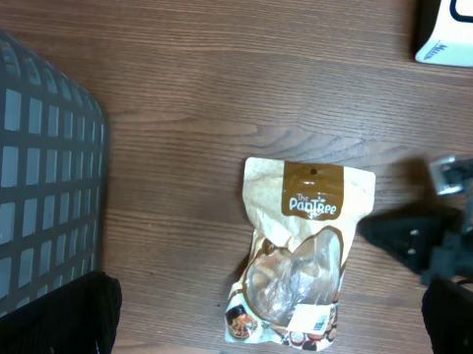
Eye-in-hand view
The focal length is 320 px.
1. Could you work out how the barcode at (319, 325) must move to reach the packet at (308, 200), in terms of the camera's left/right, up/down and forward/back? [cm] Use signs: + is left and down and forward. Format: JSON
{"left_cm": 1, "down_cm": -15, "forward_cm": -1}
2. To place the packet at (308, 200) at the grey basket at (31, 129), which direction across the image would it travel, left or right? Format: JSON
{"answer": "left"}
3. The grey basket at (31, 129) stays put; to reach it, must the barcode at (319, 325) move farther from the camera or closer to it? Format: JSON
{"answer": "closer"}
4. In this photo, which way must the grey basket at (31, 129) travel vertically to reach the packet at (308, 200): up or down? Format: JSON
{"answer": "down"}
